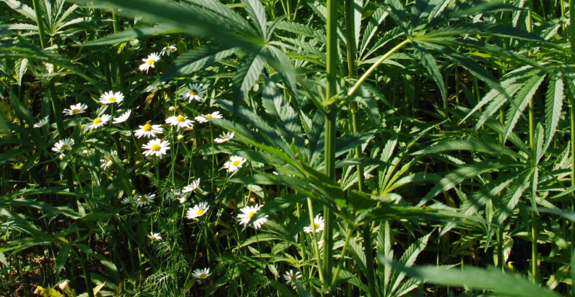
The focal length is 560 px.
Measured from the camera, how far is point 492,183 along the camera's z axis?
5.57 feet

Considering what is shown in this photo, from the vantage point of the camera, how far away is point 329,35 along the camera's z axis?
3.47 ft

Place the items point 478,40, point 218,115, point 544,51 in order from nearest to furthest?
point 478,40 → point 544,51 → point 218,115

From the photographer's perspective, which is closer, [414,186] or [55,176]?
[414,186]

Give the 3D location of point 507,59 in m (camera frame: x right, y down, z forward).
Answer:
(0.62, -0.25, 1.57)

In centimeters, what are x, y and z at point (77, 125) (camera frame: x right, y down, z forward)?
(-91, -10, 241)

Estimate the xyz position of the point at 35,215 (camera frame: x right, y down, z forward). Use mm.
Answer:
(-1314, 349, 2912)

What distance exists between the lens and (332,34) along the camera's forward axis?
1.06 m

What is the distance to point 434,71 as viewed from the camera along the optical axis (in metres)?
1.14

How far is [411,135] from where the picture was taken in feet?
7.75

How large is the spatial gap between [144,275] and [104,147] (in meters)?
0.62

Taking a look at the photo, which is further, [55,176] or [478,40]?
[55,176]

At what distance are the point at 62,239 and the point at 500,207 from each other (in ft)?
5.15

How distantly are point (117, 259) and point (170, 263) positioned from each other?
2.08 feet

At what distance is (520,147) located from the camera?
1.76 metres

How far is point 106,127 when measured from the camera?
270 cm

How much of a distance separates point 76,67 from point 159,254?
1275mm

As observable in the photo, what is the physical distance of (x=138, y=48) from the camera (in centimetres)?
287

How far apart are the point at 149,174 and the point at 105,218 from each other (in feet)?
0.92

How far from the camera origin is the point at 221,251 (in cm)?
276

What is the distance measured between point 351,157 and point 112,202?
4.23ft

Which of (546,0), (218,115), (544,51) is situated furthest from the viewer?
(546,0)
